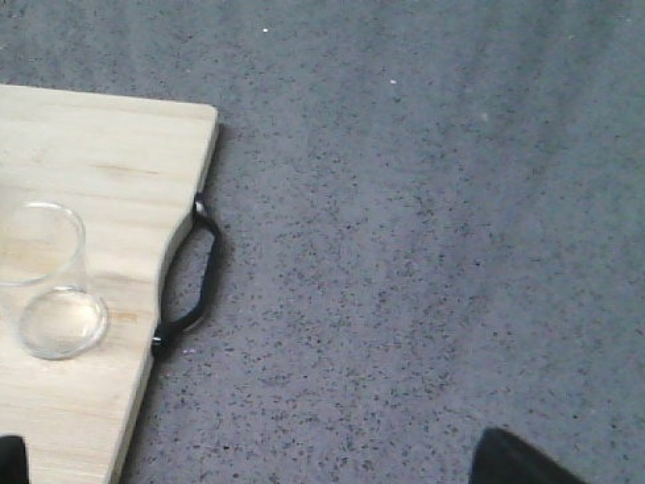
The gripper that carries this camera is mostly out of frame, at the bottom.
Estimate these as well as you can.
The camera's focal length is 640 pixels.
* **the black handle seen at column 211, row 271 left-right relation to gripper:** left
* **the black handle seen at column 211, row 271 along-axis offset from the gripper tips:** 9.3 inches
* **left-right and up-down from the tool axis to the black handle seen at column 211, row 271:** left: 0.9 inches; down: 1.4 inches
